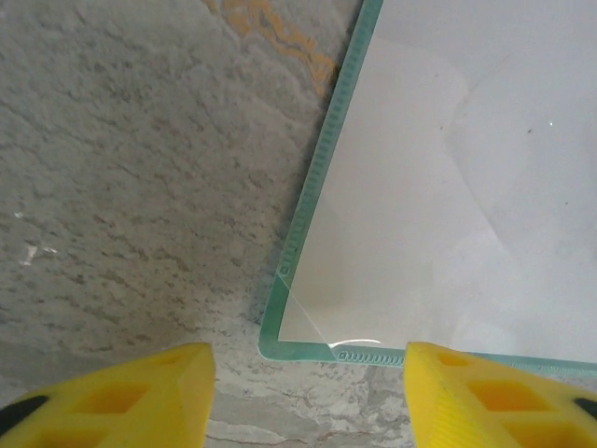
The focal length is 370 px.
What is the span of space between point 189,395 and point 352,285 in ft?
0.178

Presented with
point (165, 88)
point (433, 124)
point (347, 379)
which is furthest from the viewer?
point (347, 379)

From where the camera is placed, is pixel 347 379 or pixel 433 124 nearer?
pixel 433 124

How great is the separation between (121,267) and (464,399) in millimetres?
78

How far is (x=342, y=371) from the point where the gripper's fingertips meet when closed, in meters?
0.034

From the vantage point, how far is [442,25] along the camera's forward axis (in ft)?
0.300

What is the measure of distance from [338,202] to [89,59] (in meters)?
0.064

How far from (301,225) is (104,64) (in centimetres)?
5.7

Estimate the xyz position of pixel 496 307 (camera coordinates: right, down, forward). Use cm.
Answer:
(7.2, 3.1, 13.5)

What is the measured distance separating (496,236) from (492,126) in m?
0.038

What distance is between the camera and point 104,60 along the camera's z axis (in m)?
0.072

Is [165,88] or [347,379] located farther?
[347,379]

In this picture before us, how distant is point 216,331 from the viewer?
0.101 m

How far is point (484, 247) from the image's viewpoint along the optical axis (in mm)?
122

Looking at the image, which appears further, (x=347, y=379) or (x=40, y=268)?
(x=347, y=379)

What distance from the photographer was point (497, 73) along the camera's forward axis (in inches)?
3.97

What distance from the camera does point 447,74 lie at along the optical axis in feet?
0.316

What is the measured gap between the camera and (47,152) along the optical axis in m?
0.074

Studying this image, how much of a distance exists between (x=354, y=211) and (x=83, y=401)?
74mm

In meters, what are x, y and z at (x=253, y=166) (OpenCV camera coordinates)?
(-0.012, -0.014, 0.089)

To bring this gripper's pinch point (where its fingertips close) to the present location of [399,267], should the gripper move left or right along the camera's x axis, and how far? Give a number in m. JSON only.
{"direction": "right", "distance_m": 0.029}

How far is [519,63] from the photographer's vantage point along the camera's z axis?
0.102m

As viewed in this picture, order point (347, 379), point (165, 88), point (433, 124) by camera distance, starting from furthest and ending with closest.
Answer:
point (347, 379) → point (433, 124) → point (165, 88)

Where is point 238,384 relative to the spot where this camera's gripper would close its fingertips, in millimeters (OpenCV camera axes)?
(-21, 13, 17)

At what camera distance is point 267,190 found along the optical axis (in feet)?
0.302

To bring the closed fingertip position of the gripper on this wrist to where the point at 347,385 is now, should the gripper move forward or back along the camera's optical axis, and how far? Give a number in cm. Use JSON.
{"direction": "forward", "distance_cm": 3.2}

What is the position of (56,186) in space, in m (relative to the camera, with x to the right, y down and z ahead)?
(-0.052, -0.008, 0.077)
